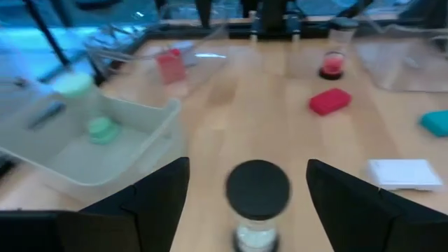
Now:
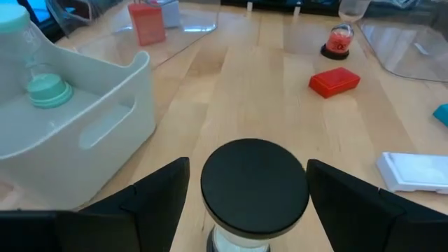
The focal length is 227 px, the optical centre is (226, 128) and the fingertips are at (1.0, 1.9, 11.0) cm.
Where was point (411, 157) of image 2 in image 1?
[393, 162]
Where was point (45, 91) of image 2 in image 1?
[102, 131]
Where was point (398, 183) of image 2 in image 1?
[381, 184]
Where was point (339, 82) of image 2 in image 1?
[333, 102]
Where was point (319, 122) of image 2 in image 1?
[317, 137]
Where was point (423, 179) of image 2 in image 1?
[403, 179]
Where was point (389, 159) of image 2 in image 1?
[374, 164]
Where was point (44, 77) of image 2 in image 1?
[99, 120]
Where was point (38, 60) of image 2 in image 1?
[94, 108]
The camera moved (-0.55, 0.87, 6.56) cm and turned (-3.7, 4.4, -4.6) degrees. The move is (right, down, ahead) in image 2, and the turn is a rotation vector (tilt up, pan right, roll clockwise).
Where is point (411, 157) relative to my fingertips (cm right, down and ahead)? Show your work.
In image 1: (393, 162)
Lens distortion: small
With the camera's turn undone = (393, 162) rotated by (3.7, -4.4, 4.6) degrees = (364, 158)
Disparity in x = 364 - 411 = -47 px
Pixels from centre = 364 - 226 = 138 px
Depth = (focal length * move right - pixels from centre * move ahead) / disparity = (227 * (-0.55) - 138 * 6.56) / (-47) = (-124.85 - 905.28) / (-47) = -1030.13 / (-47) = 21.9 cm
Right of the camera: about 18.1 cm
Down from the camera: about 2.8 cm
From the fingertips = (right, down, depth) - fingertips = (18.1, 2.8, 21.9) - (1.0, 1.9, 11.0) = (17.1, 0.9, 10.9) cm
Would the fingertips close on that exact spot? no
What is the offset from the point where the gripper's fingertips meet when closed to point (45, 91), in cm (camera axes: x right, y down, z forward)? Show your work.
In image 1: (102, 131)
Lens distortion: small
With the camera's turn undone = (102, 131) rotated by (3.7, -4.4, 4.6) degrees = (79, 105)
Disparity in x = 79 - 45 = 34 px
Pixels from centre = 79 - 226 = -147 px
Depth = (focal length * move right - pixels from centre * move ahead) / disparity = (227 * (-0.55) - (-147) * 6.56) / 34 = (-124.85 - (-964.32)) / 34 = 839.47 / 34 = 24.7 cm
Right of the camera: about -19.9 cm
Down from the camera: about -4.1 cm
From the fingertips = (right, down, depth) - fingertips = (-19.9, -4.1, 24.7) - (1.0, 1.9, 11.0) = (-20.9, -6.0, 13.7) cm
Would the fingertips close on that exact spot? no
